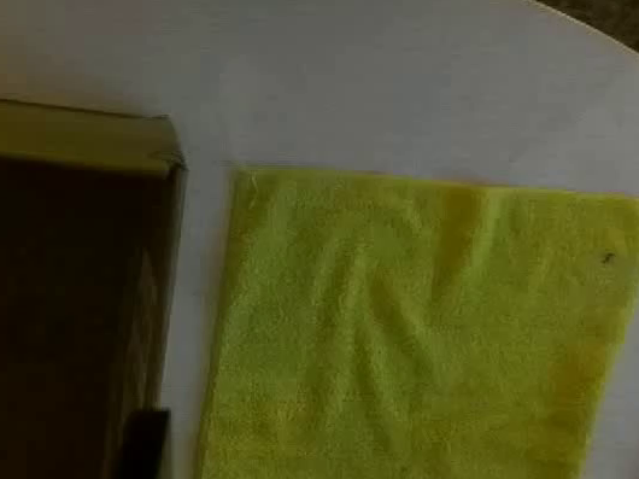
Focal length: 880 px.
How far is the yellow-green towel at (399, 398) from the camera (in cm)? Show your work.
Real span ≈ 29.7 cm
Edge pixels: (211, 374), (591, 424)
Span in the image = √((591 − 211)² + (424 − 374)²) = 383 px
Depth = focal length × real span ÷ span in the image = 880 × 29.7 ÷ 383 = 68.2 cm
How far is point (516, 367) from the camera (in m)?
0.67
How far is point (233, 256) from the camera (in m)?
0.63
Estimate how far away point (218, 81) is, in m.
0.59
